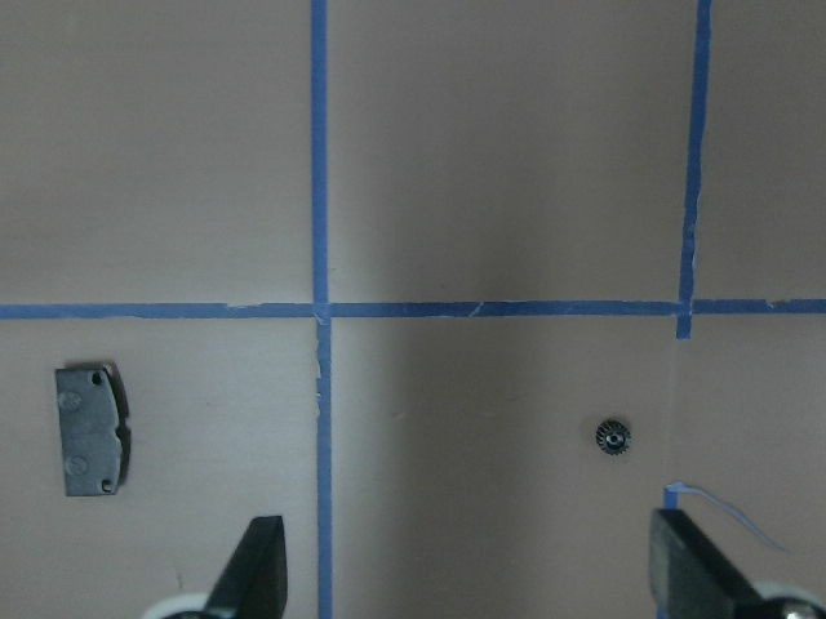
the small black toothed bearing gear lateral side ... Right
